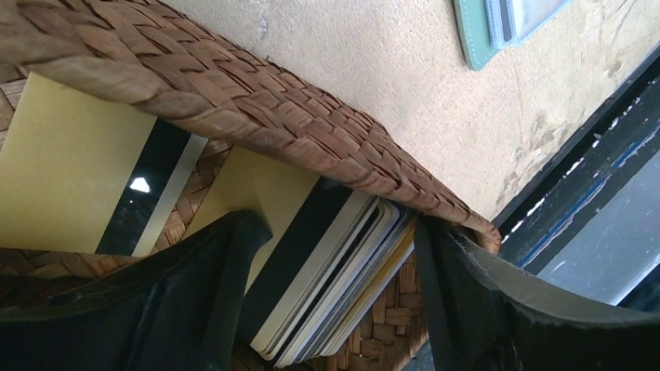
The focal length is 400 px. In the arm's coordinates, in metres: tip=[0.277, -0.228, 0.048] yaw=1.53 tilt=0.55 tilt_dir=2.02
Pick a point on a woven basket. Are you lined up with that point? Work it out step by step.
Woven basket: at (51, 18)
Spot straight below the gripper: (334, 220)
Offset right in the image ≈ -0.058 m
Offset up in the image ≈ 0.087 m
Image right, in the arm's axes = (cos(yaw), sin(yaw)) = (cos(1.53), sin(1.53)) = (0.041, 0.999)
Image up, in the arm's axes = (-sin(yaw), cos(yaw)) = (-0.999, 0.041)
Move = offset right * image right + offset up * image up = -0.058 * (0.041, 0.999) + 0.087 * (-0.999, 0.041) = (-0.089, -0.054) m
New position = tip + move = (0.277, -0.228) + (-0.089, -0.054) = (0.188, -0.282) m
Distance to move = sqrt((-0.089)^2 + (-0.054)^2) = 0.104 m
Lined up (within 0.02 m)? 0.104 >= 0.02, so no
